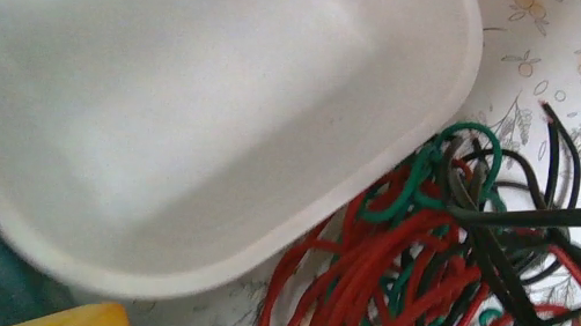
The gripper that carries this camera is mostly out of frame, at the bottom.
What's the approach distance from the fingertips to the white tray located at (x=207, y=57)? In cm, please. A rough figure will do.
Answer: 13
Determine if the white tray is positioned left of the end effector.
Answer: Yep.
